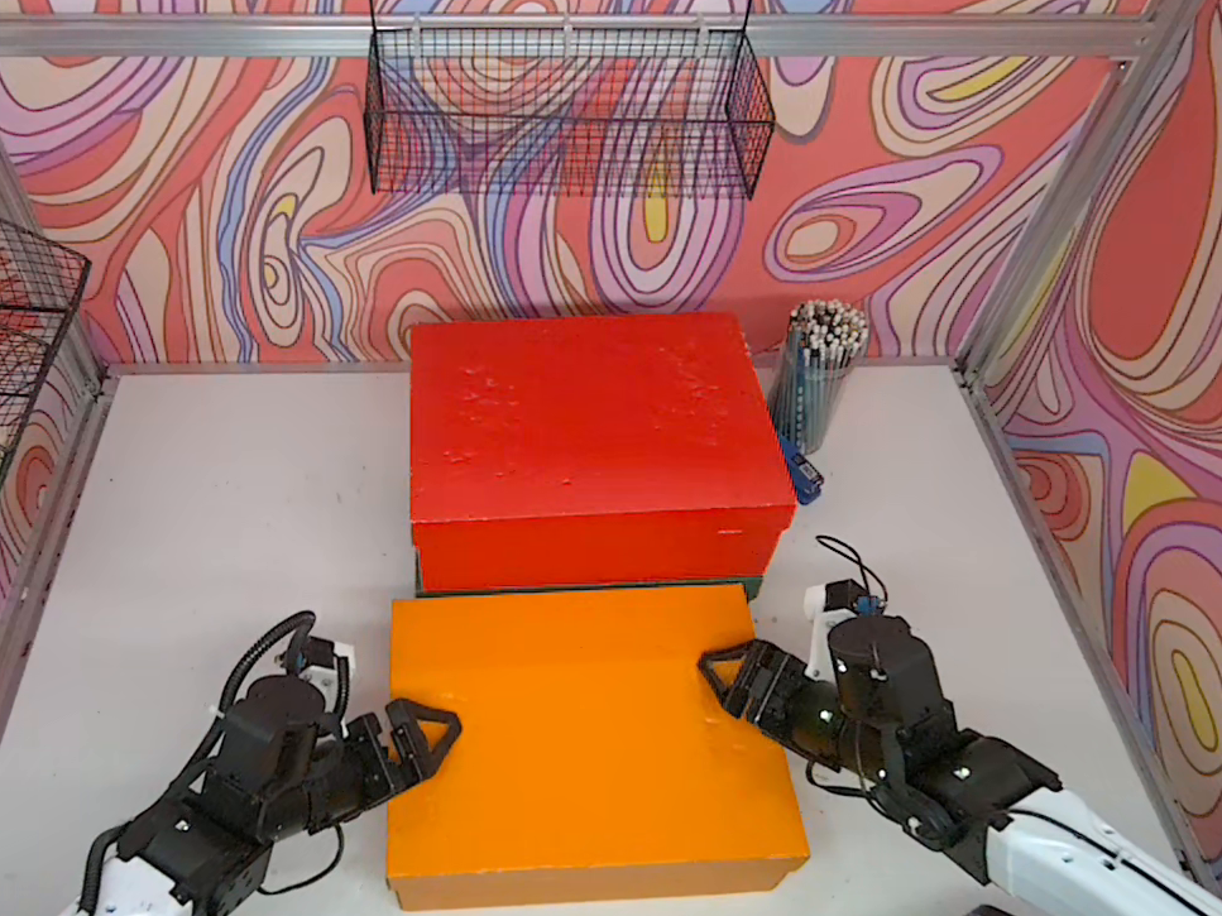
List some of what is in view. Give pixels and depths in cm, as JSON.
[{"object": "clear cup of pencils", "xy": [825, 343], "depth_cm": 100.1}]
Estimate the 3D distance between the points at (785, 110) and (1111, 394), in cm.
46.5
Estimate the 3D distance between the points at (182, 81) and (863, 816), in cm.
99.4
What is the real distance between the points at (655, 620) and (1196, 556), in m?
0.515
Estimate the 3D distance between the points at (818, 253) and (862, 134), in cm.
15.5
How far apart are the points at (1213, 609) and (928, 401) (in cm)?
43.3
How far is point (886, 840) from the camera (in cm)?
84.7
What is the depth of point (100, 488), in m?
1.115
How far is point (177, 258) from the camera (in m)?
1.137
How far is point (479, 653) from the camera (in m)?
0.863
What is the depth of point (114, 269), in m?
1.141
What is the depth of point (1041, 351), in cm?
113.2
